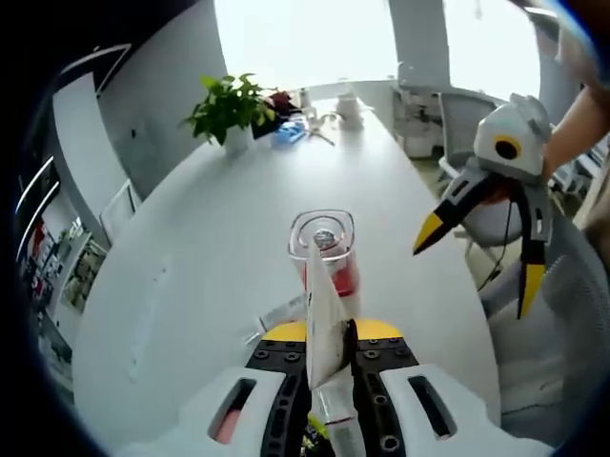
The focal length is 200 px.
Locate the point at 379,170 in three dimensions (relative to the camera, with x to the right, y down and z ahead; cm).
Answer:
(13.4, -15.4, 46.3)

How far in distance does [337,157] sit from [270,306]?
1.439 feet

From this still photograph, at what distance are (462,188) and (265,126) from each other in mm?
923

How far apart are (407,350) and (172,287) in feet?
1.384

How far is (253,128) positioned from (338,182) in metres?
0.650

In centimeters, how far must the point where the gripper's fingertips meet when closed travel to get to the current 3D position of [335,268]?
3.0

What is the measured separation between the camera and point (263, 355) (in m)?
0.073

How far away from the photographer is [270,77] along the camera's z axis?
1.527 metres

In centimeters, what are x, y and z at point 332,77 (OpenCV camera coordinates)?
(7.4, -156.3, 157.0)

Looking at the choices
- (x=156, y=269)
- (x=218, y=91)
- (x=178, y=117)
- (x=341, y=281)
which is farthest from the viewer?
(x=178, y=117)

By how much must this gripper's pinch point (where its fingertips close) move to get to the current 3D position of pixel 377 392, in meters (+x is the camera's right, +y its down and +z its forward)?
(0.020, 0.001, -0.076)

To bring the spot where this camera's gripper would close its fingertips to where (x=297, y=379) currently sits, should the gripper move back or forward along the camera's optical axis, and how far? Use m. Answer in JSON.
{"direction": "back", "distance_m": 0.064}

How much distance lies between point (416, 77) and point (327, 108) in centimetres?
123.3

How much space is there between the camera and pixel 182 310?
27.2cm

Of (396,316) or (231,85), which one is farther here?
(231,85)

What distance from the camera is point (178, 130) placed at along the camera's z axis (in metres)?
1.684

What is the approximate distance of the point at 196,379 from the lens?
0.188m

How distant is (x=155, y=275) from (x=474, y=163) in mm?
613

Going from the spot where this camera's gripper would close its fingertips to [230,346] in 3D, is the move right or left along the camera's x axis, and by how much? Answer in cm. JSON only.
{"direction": "left", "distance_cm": 12.9}

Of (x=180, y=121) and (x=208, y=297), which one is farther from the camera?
(x=180, y=121)

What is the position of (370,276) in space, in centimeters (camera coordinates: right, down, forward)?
(6.4, 6.0, 27.5)

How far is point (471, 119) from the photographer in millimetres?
705

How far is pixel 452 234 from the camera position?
0.971ft

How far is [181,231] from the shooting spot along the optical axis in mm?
435

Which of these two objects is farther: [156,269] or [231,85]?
[231,85]

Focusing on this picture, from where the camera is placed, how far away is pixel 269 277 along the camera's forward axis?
30.1 centimetres

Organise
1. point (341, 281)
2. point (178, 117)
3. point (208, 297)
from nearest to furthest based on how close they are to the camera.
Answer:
point (341, 281)
point (208, 297)
point (178, 117)
